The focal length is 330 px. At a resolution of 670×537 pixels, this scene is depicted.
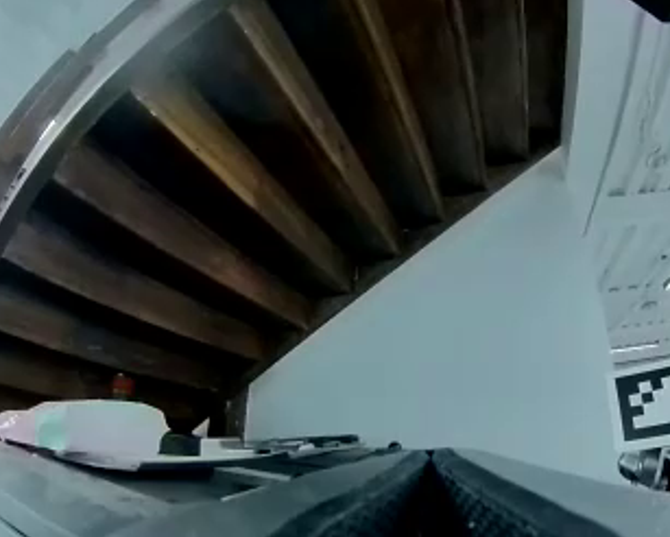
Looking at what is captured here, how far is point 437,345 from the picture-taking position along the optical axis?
1.34 metres

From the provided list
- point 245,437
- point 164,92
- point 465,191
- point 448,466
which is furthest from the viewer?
point 245,437

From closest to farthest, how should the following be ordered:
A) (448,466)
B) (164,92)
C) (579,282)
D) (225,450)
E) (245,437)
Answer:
(448,466) → (225,450) → (164,92) → (579,282) → (245,437)

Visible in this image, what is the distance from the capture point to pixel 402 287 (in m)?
1.51

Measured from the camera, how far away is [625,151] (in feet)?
4.73

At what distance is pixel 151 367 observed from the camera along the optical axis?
52.83 inches

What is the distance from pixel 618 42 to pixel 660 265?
9.427 feet

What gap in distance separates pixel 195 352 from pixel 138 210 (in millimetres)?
840

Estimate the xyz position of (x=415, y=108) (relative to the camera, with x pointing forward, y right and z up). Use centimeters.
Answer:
(114.8, 27.8, 60.7)

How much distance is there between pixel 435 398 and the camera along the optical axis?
126.2cm

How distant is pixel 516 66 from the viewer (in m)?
1.04

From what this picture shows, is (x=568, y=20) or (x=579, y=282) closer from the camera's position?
(x=568, y=20)

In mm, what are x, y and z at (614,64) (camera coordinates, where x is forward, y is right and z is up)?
(872, 1019, 836)

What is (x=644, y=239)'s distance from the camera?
2091 mm

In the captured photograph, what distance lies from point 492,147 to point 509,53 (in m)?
0.50

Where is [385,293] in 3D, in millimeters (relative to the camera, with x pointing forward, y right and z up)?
(1539, 232, -118)

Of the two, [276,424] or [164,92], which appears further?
[276,424]

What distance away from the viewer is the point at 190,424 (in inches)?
63.87

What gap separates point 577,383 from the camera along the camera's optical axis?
104.4 centimetres

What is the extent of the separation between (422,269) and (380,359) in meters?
0.46

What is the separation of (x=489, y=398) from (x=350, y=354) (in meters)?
0.66

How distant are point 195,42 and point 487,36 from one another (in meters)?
0.95
